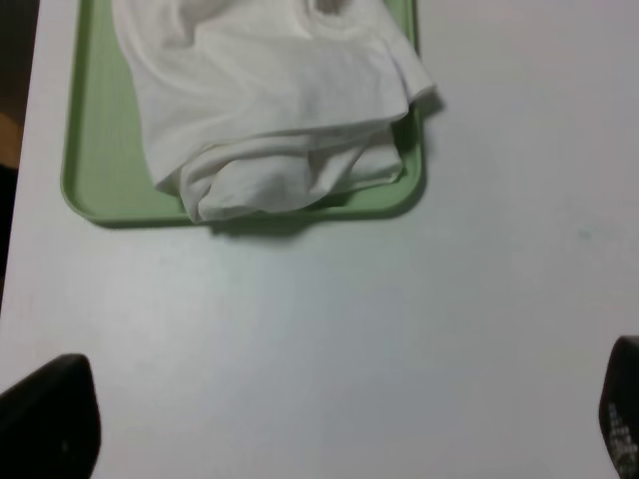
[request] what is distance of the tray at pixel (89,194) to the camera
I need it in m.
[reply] Its depth is about 0.444 m.
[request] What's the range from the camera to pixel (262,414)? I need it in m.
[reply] Pixel (262,414) sits about 0.407 m away.
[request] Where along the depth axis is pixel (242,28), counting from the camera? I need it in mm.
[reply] I'd say 433 mm.
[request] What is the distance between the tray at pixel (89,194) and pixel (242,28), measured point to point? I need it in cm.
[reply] Somewhere around 16.3 cm.
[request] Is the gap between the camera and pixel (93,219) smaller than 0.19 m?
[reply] no
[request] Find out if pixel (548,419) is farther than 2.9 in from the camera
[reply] yes
